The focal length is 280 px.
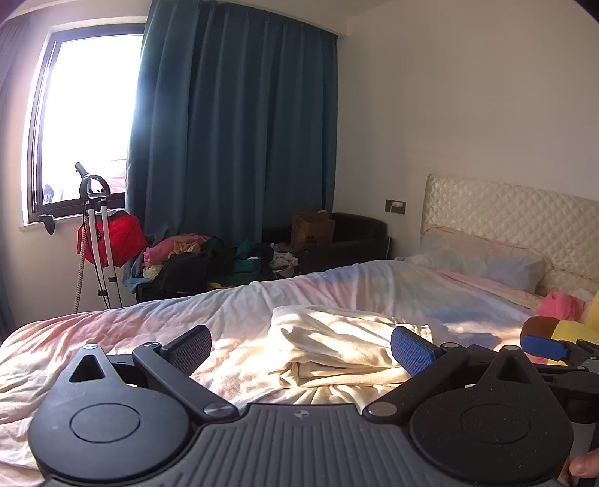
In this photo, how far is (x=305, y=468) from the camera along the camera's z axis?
43mm

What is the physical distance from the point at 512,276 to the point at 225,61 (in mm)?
2137

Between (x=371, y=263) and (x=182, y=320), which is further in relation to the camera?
(x=371, y=263)

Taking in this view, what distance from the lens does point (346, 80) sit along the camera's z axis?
1900 millimetres

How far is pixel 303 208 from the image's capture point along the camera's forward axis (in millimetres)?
2182

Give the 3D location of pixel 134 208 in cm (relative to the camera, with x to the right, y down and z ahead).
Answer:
(-103.2, -32.8, 146.4)

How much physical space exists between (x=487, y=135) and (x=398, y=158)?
639 mm

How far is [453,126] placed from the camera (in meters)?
1.286

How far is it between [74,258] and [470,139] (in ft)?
8.118

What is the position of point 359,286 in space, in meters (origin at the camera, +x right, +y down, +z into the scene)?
(0.202, 0.085, 0.979)

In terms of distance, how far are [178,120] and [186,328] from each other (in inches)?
56.22

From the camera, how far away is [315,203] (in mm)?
2235

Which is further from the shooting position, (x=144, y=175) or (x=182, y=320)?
(x=144, y=175)

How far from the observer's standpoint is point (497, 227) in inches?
45.44

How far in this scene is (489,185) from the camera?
3.836ft

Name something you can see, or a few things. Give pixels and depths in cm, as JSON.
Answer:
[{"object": "bed", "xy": [112, 337], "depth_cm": 57.7}, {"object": "garment", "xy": [337, 350], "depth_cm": 59.5}]

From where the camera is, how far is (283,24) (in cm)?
163.2

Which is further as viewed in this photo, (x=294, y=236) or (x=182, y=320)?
(x=294, y=236)
